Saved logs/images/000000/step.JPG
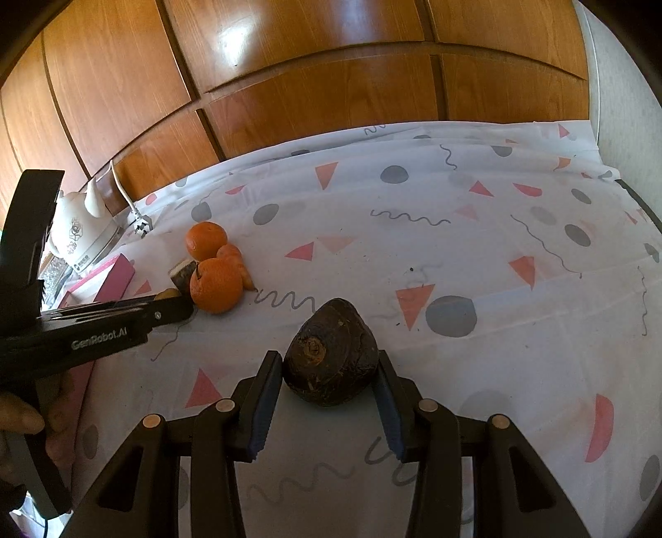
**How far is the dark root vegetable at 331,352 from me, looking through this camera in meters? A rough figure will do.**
0.10 m

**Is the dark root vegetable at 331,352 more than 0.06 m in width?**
Nope

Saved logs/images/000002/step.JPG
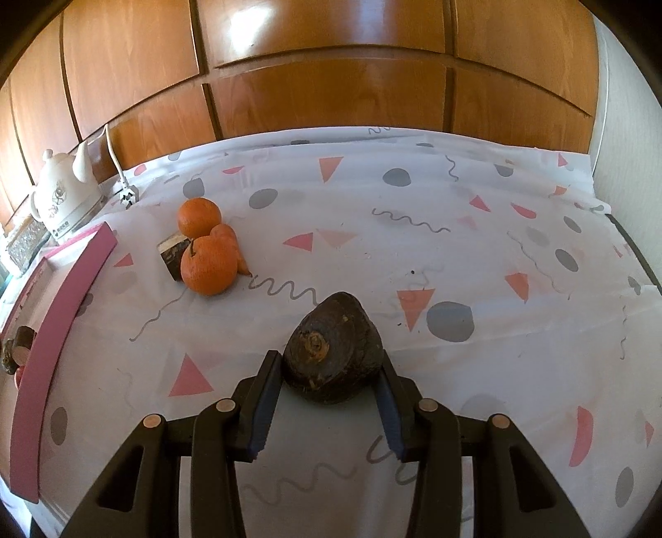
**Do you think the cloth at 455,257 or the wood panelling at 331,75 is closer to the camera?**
The cloth

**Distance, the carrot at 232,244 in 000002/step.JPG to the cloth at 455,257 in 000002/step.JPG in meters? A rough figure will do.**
0.16 m

